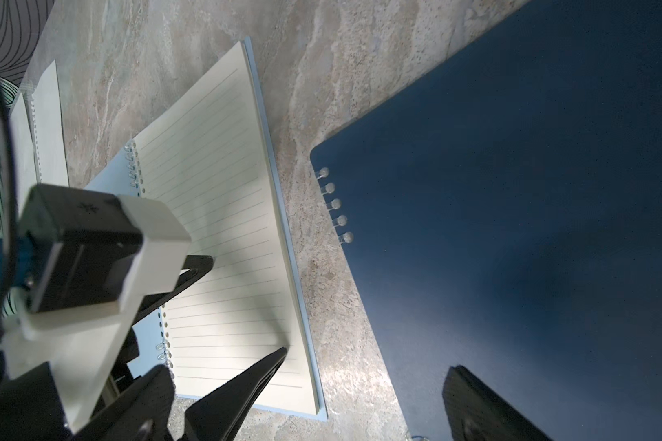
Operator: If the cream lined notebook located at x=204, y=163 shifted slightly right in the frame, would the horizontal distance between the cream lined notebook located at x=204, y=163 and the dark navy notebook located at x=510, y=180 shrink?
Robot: Yes.
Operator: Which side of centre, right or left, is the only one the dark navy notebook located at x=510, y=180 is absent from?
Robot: Left.
